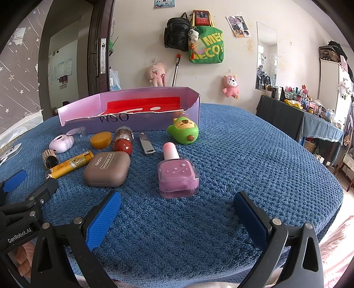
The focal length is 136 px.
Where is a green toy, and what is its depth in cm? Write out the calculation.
Location: (183, 131)
Edge pixels: (176, 141), (191, 120)
Apparent size = sqrt((191 - 176)^2 + (141 - 120)^2) = 26 px
Real size: about 3.8 cm
Depth = focal length * real size / apparent size = 136 * 3.8 / 26 = 19.9 cm
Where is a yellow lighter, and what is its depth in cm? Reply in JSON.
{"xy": [68, 164], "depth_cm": 13.4}
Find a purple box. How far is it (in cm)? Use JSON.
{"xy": [137, 123], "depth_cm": 23.3}
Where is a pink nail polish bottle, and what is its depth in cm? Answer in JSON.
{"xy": [177, 175], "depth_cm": 11.3}
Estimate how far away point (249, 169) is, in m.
0.149
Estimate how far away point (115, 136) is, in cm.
17.9
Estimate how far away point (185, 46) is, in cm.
92.4
